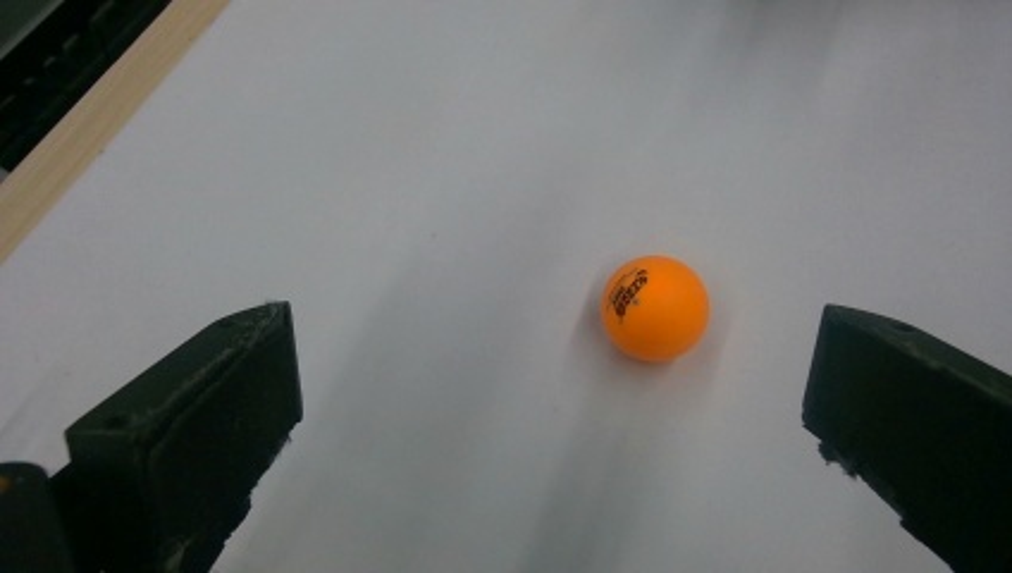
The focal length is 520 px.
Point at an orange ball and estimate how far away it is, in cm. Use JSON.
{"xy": [655, 302], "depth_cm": 18.6}
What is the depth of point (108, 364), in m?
0.265
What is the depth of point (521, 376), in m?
0.224
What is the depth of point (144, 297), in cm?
28.1
